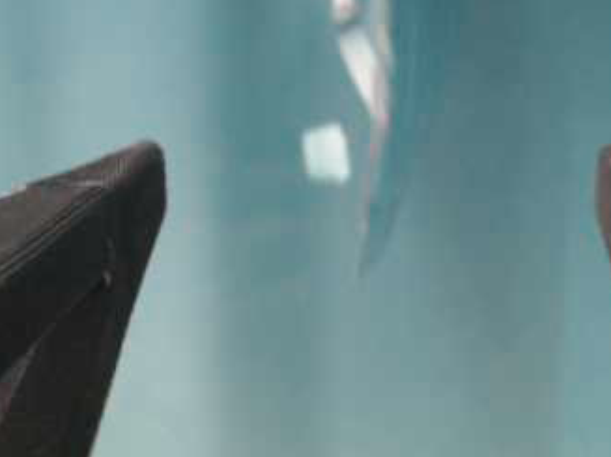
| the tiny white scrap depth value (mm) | 360 |
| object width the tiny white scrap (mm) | 14 |
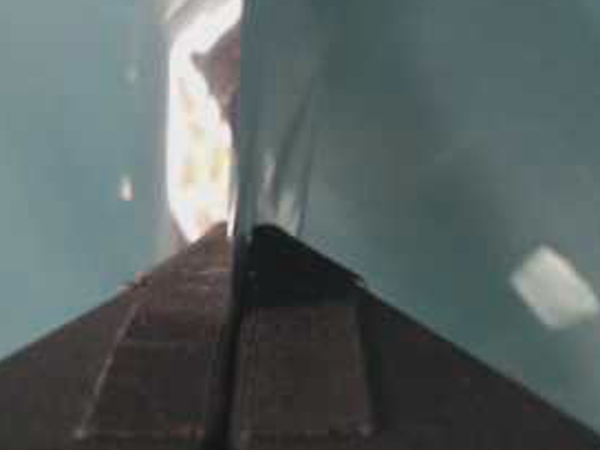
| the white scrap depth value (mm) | 291 |
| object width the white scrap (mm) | 13 |
